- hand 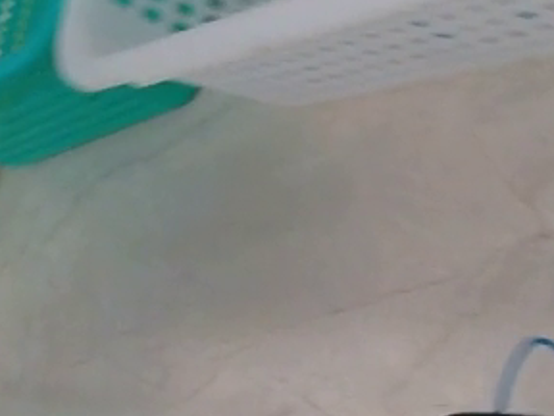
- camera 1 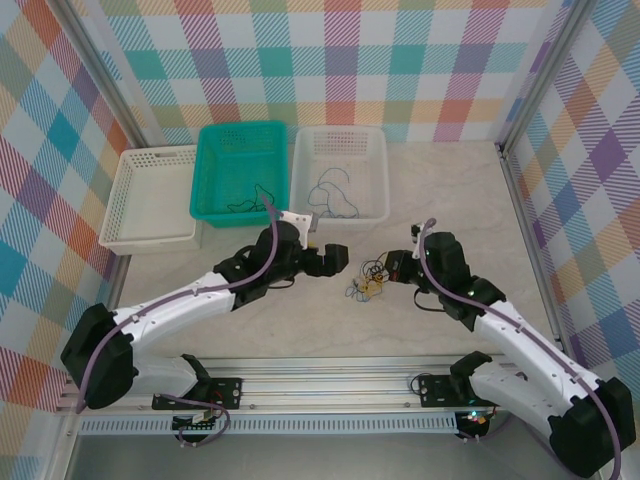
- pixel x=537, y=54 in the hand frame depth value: 283 mm
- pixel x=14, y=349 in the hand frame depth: 490 mm
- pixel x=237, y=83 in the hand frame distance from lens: 331 mm
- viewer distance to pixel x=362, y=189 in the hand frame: 333 mm
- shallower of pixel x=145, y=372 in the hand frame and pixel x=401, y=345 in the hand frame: pixel x=401, y=345 in the hand frame
